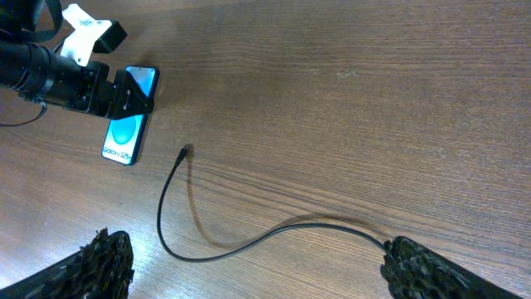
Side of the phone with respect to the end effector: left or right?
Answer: Left
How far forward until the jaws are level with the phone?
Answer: 31.5 cm
